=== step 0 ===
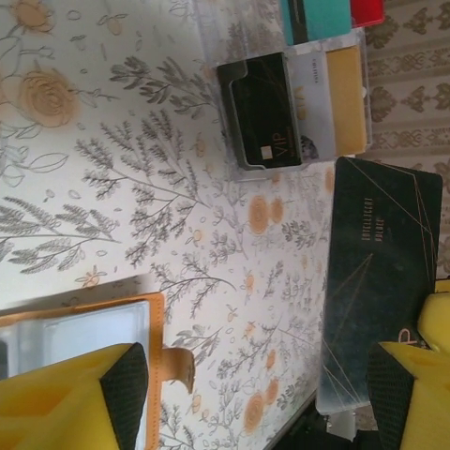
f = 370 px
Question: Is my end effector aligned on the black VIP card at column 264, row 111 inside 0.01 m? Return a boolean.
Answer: false

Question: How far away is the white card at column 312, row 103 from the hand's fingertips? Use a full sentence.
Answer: Measured from the fingertips, the white card at column 312, row 103 is 0.253 m away.

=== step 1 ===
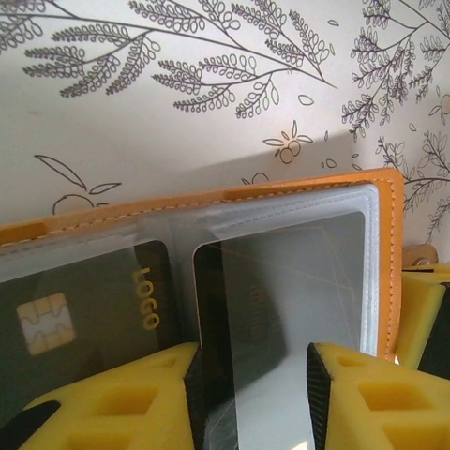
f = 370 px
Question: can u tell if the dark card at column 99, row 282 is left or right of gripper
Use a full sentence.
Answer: Relative to the gripper, the dark card at column 99, row 282 is on the left.

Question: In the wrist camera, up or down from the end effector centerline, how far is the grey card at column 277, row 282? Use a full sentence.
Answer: Looking through the wrist camera, the vertical separation between the gripper's forward line and the grey card at column 277, row 282 is 0.016 m up.

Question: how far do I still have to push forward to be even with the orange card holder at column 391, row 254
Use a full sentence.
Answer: Counting only the direction the gripper points, the orange card holder at column 391, row 254 is ahead of the jaw tips by 0.033 m.

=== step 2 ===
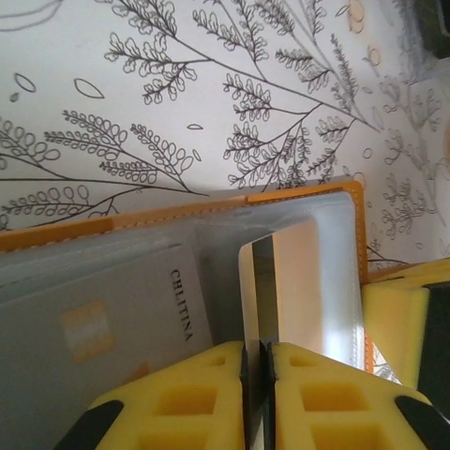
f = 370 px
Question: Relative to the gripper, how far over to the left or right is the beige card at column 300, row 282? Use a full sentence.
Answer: With respect to the gripper tips, the lateral displacement of the beige card at column 300, row 282 is 0.014 m to the right.

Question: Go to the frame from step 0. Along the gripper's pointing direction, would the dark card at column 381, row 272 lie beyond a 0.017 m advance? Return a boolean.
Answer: true

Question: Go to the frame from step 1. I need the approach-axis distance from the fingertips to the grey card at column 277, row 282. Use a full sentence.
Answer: Projected onto the approach axis, the distance from the fingertips to the grey card at column 277, row 282 comes to 0.011 m.

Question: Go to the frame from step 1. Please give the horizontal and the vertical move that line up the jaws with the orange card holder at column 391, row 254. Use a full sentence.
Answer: Aligning the claw with the orange card holder at column 391, row 254 in the end effector's frame takes 0.044 m to the right and 0.012 m up.

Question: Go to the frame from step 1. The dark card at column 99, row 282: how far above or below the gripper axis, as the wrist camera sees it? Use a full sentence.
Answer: In end-effector coordinates, the vertical delta from the gripper's pointing axis to the dark card at column 99, row 282 is 0.028 m up.

